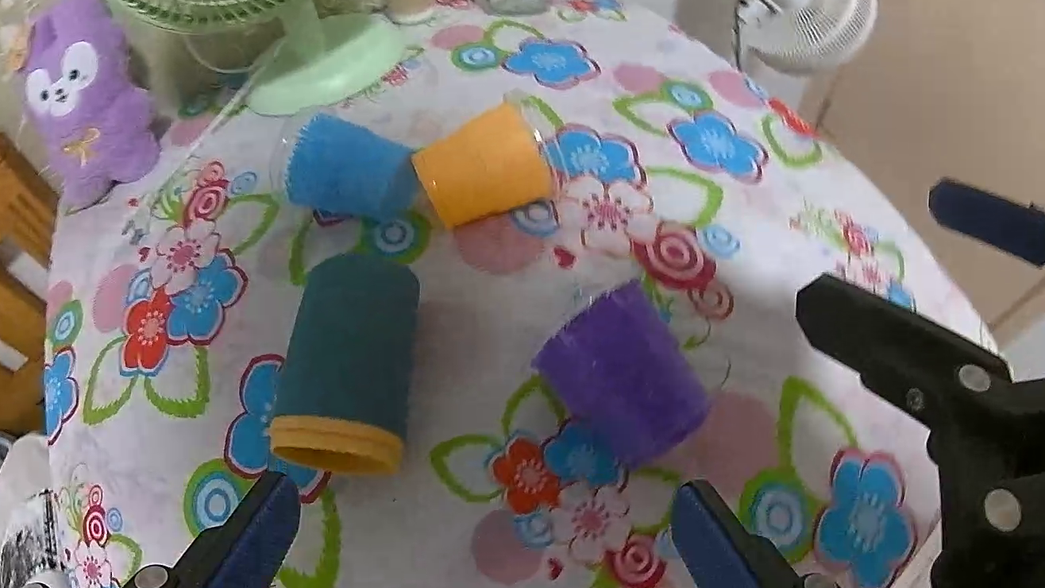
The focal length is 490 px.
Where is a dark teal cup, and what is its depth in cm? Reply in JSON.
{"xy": [350, 360], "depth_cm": 22.5}
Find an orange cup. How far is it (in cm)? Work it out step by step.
Pixel: (481, 175)
Edges: (427, 197), (539, 143)
Size in pixels = √((539 - 427)² + (197 - 143)²) = 124 px
Real size ≈ 7.4 cm
Depth = focal length · real size / size in pixels = 490 · 7.4 / 124 = 29.2 cm
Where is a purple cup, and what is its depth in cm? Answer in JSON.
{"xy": [624, 372], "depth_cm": 20.7}
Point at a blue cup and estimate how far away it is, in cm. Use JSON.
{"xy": [346, 173], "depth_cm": 28.7}
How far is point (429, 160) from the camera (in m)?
0.281
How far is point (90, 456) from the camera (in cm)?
26.7
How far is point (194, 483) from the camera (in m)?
0.256
